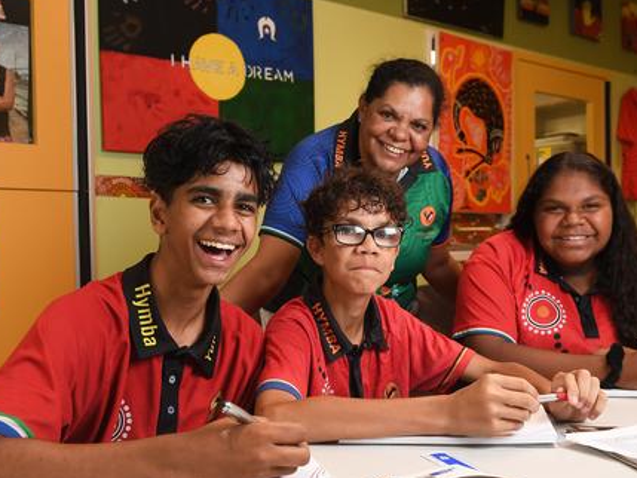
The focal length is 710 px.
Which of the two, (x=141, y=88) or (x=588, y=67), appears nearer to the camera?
(x=141, y=88)

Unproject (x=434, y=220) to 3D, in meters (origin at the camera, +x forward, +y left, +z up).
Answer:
(1.91, -0.31, 0.05)

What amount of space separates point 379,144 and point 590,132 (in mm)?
3606

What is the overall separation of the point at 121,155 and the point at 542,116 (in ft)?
9.46

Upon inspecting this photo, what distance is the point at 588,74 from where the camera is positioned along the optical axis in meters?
4.87

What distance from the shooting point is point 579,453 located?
3.33ft

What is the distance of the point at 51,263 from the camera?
2662 millimetres

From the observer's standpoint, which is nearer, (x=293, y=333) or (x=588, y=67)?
(x=293, y=333)

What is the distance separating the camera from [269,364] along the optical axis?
1.17m

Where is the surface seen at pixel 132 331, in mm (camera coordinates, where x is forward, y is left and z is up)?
(1100, 278, -140)

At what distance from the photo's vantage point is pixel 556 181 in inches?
68.8

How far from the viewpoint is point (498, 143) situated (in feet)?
14.1

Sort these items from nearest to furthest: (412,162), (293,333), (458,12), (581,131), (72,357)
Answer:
(72,357)
(293,333)
(412,162)
(458,12)
(581,131)

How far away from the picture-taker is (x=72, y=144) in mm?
2727

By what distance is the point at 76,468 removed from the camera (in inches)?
33.0

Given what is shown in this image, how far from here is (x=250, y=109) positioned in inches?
125

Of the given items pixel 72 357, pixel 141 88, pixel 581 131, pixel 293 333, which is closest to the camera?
pixel 72 357

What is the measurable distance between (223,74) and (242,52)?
150 mm

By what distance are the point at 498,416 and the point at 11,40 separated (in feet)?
7.47

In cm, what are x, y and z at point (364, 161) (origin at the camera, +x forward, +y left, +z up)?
(182, -12, 20)

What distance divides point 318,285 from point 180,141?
396 millimetres

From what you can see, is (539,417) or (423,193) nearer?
(539,417)

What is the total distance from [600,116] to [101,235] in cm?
366
